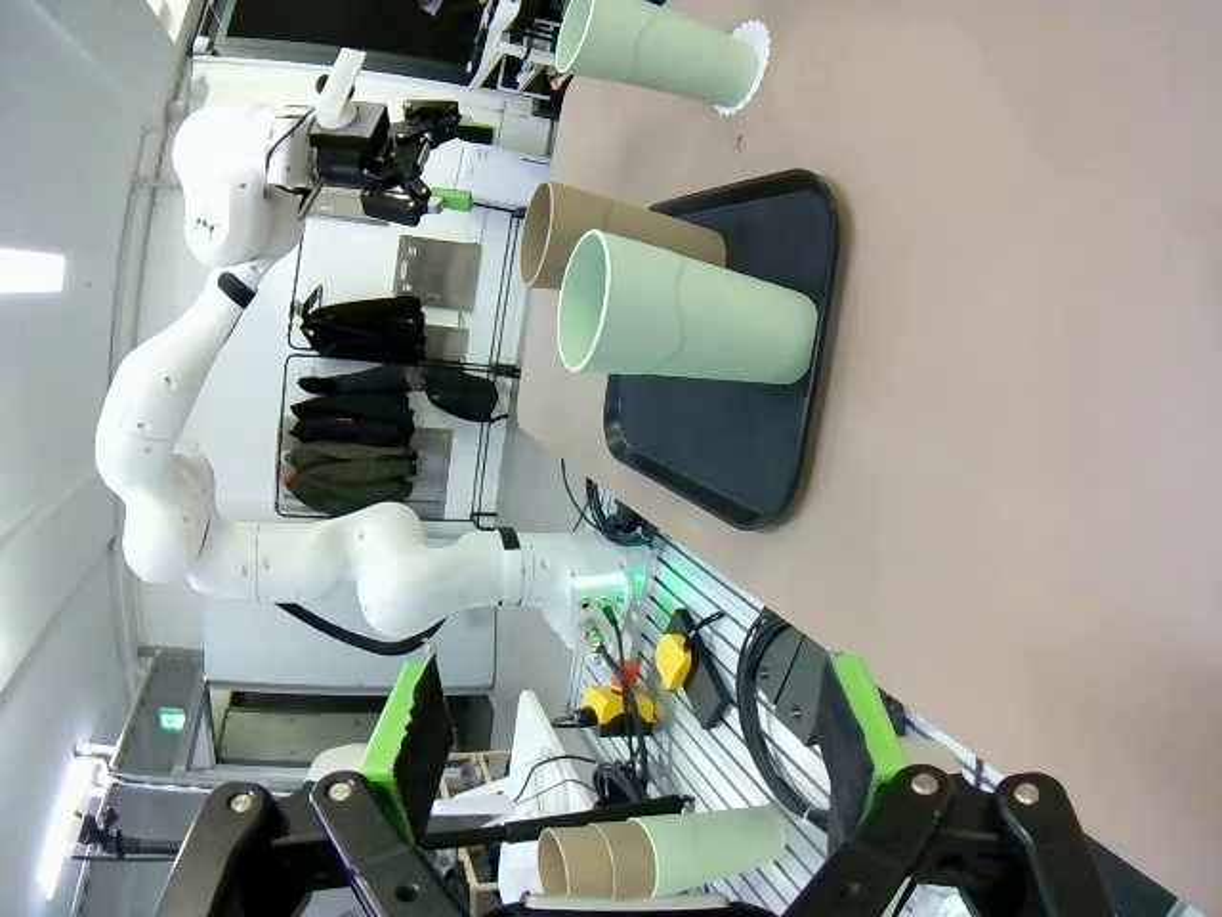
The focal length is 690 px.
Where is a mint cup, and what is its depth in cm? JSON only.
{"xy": [646, 310], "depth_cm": 38.5}
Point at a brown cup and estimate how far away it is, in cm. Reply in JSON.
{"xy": [562, 214], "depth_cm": 49.0}
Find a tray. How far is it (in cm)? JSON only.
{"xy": [722, 444], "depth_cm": 55.5}
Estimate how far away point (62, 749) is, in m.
2.536
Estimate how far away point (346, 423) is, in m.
3.810
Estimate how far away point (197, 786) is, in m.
2.923
